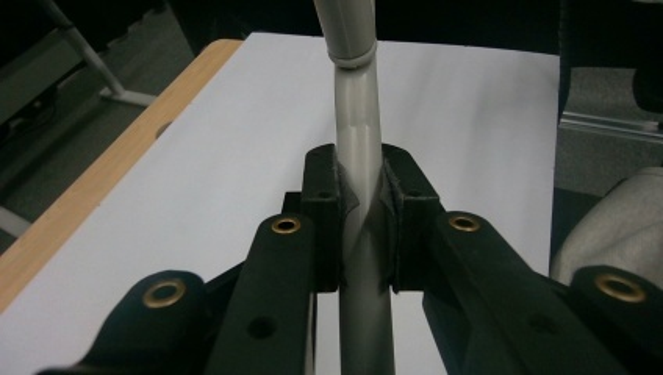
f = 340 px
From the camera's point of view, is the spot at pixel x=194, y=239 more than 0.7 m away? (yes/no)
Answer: no
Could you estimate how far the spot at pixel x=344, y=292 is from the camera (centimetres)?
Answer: 9.0 cm, roughly.
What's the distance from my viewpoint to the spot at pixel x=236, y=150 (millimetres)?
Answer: It's about 450 mm away.
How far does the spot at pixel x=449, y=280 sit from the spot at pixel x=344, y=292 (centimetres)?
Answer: Approximately 3.1 cm.
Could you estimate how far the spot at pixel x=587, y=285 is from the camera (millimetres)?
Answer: It's about 61 mm away.
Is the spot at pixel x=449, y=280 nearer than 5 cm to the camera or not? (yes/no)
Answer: no
